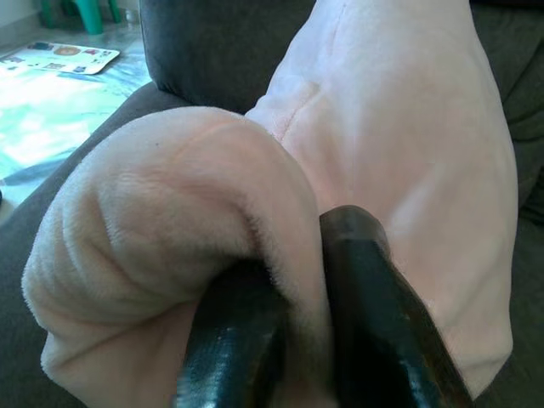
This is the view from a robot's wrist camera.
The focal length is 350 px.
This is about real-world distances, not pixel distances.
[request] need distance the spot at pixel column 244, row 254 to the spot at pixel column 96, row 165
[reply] 3 centimeters
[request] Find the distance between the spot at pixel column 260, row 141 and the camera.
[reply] 7 centimeters
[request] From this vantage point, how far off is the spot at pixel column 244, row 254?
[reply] 6 centimeters
